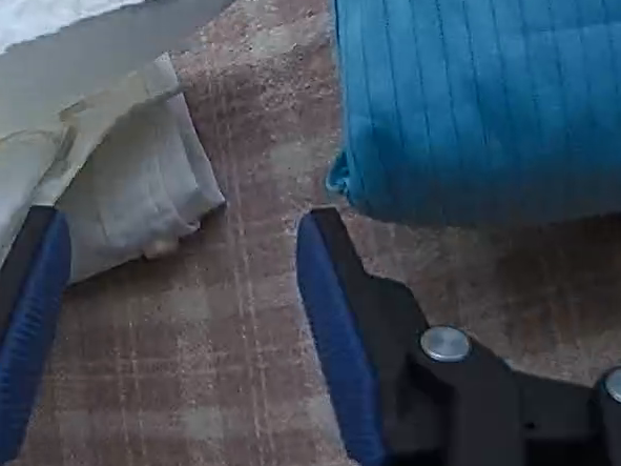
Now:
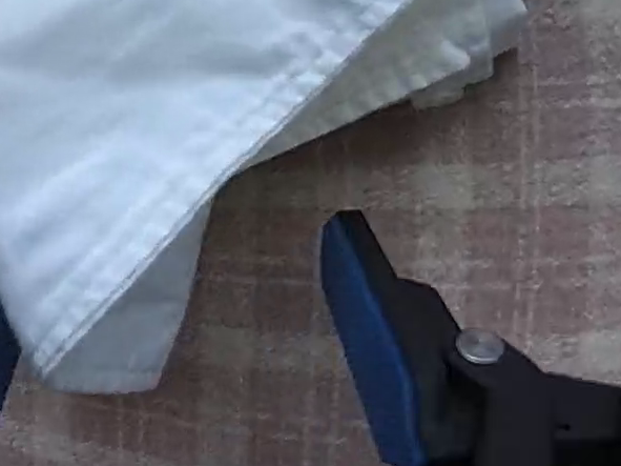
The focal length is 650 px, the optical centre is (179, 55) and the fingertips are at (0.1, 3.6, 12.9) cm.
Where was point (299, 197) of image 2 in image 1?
[101, 319]
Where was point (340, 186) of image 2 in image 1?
[124, 310]
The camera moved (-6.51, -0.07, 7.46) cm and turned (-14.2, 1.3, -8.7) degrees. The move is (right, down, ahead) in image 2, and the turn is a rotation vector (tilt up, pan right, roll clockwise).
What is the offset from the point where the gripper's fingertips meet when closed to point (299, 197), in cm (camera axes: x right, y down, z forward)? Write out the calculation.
Same point in image 1: (101, 319)
Lens distortion: significant, but it mostly cancels in the depth
Without the rotation = (101, 319) rotated by (14.2, -1.3, 8.7) degrees = (66, 132)
Disparity in x = 66 - 299 = -233 px
Pixels from centre = 66 - 179 = -113 px
Depth = (focal length * move right - pixels from centre * move ahead) / disparity = (650 * (-6.51) - (-113) * 7.46) / (-233) = (-4231.5 - (-842.98)) / (-233) = -3388.52 / (-233) = 14.5 cm
Right of the camera ≈ 2.8 cm
Down from the camera ≈ 3.3 cm
From the fingertips = (right, down, depth) - fingertips = (2.8, 3.3, 14.5) - (0.1, 3.6, 12.9) = (2.7, -0.3, 1.6) cm
Is that point where the fingertips would close? no
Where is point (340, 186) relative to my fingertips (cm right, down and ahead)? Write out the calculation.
Same point in image 1: (124, 310)
Lens distortion: significant, but it mostly cancels in the depth
Without the rotation = (124, 310) rotated by (14.2, -1.3, 8.7) degrees = (89, 127)
Disparity in x = 89 - 340 = -251 px
Pixels from centre = 89 - 179 = -90 px
Depth = (focal length * move right - pixels from centre * move ahead) / disparity = (650 * (-6.51) - (-90) * 7.46) / (-251) = (-4231.5 - (-671.4)) / (-251) = -3560.1 / (-251) = 14.2 cm
Right of the camera ≈ 3.7 cm
Down from the camera ≈ 3.0 cm
From the fingertips = (right, down, depth) - fingertips = (3.7, 3.0, 14.2) - (0.1, 3.6, 12.9) = (3.6, -0.6, 1.3) cm
Is that point where the fingertips would close? maybe
